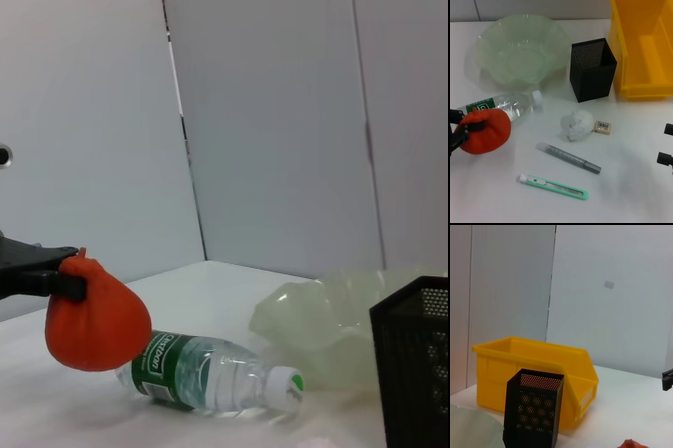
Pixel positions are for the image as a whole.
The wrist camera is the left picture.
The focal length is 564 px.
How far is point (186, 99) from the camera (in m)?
1.003
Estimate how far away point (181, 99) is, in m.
1.017
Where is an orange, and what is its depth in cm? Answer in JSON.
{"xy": [95, 319], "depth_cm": 43.3}
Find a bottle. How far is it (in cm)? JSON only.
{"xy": [210, 374], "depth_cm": 46.4}
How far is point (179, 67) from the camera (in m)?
0.997
